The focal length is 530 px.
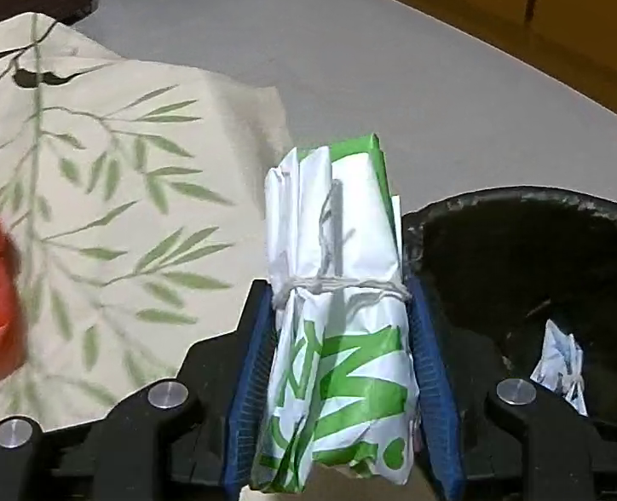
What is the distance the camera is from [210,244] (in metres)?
0.185

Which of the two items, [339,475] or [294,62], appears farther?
[294,62]

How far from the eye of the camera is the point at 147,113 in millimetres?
239

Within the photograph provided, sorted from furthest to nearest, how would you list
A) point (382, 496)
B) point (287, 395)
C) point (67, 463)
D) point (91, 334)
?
point (91, 334) → point (382, 496) → point (287, 395) → point (67, 463)

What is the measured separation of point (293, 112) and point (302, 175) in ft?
3.623

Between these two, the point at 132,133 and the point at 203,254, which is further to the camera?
the point at 132,133

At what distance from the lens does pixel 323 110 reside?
1171mm

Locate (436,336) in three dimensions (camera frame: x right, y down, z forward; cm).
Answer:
(2.3, 1.6, 9.4)

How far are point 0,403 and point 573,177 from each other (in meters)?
1.050

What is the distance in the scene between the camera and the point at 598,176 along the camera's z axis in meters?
0.951

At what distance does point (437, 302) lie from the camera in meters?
0.105

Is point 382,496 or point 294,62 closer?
point 382,496

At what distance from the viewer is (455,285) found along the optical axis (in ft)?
1.140

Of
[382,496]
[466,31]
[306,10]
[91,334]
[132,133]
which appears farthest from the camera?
[306,10]

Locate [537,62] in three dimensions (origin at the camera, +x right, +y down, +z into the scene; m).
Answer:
(0.578, -0.460, 1.166)

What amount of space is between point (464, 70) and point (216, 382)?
1.281 metres

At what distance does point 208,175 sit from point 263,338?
124 millimetres

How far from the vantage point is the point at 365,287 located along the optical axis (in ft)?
0.347

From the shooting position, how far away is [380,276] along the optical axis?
108mm

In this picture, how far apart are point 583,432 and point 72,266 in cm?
17.7

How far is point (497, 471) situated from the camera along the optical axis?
67 millimetres

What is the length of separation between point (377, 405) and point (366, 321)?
0.017 m

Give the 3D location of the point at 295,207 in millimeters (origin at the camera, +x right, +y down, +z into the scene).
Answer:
(-3, -10, 118)
